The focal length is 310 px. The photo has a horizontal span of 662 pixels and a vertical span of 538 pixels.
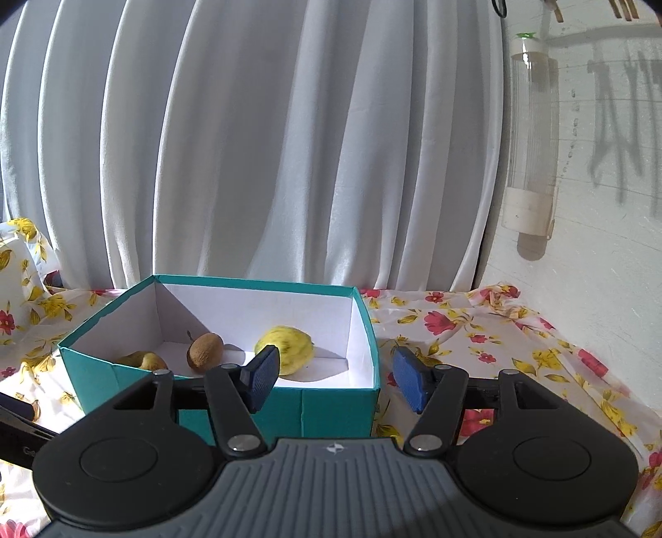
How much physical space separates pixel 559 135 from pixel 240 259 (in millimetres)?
682

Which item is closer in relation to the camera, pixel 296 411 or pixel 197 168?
pixel 296 411

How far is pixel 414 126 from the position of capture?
540 millimetres

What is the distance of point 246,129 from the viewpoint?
0.49m

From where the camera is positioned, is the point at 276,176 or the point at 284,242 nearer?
the point at 276,176

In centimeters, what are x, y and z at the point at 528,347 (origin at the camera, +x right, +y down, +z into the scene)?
(34.6, 12.2, 46.1)

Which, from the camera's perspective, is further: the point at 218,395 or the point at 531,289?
the point at 531,289

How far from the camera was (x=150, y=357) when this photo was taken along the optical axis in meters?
0.28

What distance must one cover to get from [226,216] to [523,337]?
60.1cm

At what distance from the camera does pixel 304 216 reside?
571 millimetres

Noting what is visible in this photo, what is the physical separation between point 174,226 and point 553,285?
28.56 inches

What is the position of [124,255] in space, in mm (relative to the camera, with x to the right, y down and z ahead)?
(-408, -44, 497)

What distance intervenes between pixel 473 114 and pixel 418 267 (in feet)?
1.23

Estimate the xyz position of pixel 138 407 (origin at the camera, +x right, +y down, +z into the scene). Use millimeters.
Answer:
(-55, 36, 69)

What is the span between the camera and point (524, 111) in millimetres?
468

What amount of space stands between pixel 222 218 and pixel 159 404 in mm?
522

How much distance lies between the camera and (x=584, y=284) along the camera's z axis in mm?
413

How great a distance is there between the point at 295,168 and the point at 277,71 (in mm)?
195

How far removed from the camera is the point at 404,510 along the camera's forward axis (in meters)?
0.04

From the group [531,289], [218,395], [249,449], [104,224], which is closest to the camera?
[249,449]

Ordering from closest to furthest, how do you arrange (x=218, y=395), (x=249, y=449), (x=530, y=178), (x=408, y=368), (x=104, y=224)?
(x=249, y=449)
(x=218, y=395)
(x=408, y=368)
(x=104, y=224)
(x=530, y=178)

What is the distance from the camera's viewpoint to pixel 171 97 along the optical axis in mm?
405

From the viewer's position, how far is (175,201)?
490 millimetres
